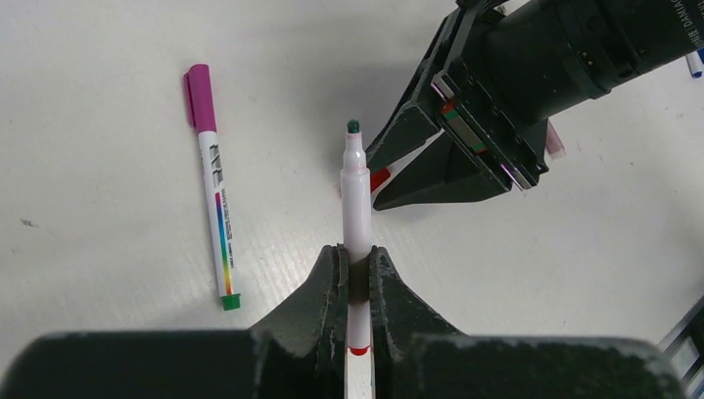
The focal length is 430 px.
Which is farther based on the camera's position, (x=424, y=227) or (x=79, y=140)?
(x=424, y=227)

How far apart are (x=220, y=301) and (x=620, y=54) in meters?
0.224

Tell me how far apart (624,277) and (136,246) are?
38.5cm

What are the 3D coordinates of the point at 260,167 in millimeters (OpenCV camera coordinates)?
(-54, -19, 257)

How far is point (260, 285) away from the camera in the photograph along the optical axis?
0.786ft

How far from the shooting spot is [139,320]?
21.2cm

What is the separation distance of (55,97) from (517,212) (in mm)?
311

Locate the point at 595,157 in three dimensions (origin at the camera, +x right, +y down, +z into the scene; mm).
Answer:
(230, -40, 391)

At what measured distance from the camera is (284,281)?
0.805 feet

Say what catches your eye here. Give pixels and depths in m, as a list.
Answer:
- white pen [355,196]: 0.129 m

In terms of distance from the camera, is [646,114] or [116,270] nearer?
[116,270]

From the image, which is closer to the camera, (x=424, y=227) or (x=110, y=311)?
(x=110, y=311)

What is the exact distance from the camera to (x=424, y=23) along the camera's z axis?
1.124 feet

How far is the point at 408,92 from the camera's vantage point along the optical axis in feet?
0.844

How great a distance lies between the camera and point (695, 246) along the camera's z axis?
1.394 feet

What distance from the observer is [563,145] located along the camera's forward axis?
376 mm

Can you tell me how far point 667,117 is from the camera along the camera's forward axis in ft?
1.520
